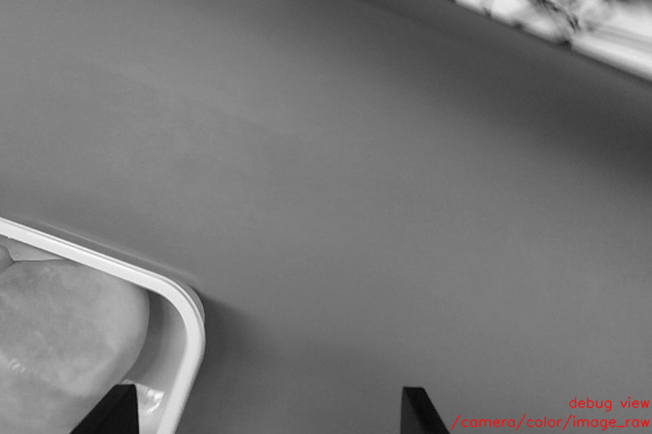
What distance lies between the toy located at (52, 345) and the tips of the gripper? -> 32.9 centimeters.
